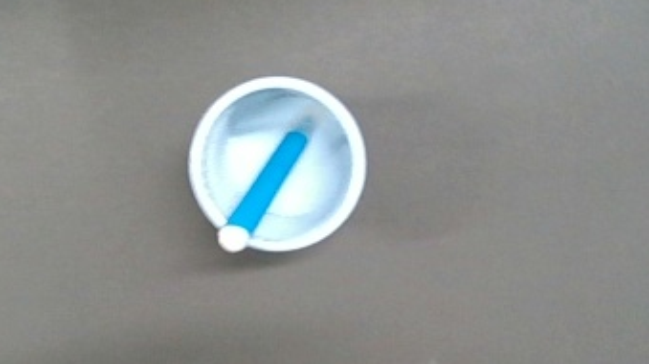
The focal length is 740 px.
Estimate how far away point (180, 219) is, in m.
0.501
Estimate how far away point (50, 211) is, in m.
0.504
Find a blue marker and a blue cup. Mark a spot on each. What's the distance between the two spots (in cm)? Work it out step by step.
Blue marker: at (265, 190), depth ≈ 43.9 cm
Blue cup: at (330, 169), depth ≈ 47.5 cm
Difference across the image ≈ 4.5 cm
Depth difference = 47.5 − 43.9 = 3.6 cm
Total distance = √(difference across the image² + depth difference²) = √(4.5² + 3.6²) = 5.8 cm
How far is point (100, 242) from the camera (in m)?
0.507
